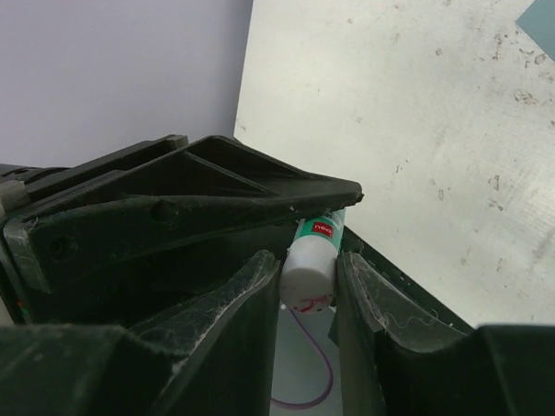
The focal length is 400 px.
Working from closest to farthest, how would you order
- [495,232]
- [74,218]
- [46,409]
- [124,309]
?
[46,409], [74,218], [124,309], [495,232]

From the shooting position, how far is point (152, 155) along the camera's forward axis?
18.6 cm

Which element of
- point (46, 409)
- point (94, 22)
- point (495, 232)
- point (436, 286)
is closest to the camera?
point (46, 409)

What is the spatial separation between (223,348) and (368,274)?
0.060 meters

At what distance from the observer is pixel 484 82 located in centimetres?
35.2

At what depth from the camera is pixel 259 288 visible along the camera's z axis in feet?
0.328

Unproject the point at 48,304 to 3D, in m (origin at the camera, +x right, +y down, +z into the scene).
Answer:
(-0.076, 0.032, 0.141)

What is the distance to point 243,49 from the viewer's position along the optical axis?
0.712m

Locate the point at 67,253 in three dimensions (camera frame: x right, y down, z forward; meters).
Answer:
(-0.065, 0.014, 0.131)

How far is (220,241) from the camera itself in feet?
0.639

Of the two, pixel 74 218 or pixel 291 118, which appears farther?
pixel 291 118

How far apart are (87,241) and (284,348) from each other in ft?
1.917

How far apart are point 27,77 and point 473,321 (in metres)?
0.641

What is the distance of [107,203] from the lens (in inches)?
5.41

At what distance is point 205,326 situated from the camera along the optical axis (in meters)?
0.077

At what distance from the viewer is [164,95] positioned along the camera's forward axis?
2.237 feet

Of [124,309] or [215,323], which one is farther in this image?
[124,309]

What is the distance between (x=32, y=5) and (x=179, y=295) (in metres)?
0.544

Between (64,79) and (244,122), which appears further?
(244,122)

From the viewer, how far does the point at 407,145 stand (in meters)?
0.434

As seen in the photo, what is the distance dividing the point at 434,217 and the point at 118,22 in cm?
51.4

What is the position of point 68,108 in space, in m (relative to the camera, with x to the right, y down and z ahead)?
(-0.307, -0.147, 0.616)

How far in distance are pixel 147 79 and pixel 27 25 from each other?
6.49 inches
